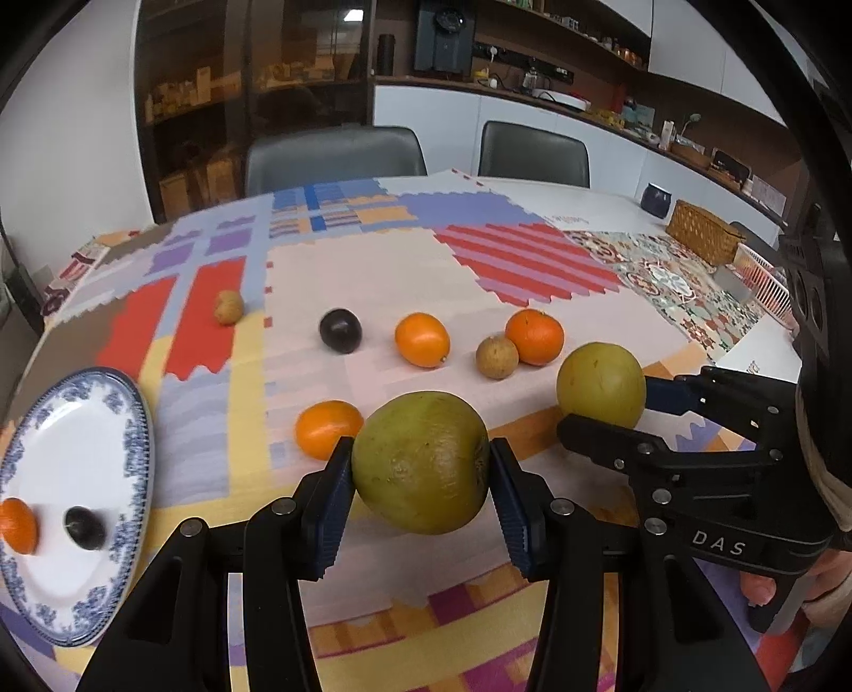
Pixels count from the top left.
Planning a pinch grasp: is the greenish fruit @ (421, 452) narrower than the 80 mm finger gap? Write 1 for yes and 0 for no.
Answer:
1
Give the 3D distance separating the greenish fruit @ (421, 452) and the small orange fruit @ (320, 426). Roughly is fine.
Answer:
7 cm
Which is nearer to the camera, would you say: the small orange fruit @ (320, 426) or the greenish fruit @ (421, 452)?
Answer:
The greenish fruit
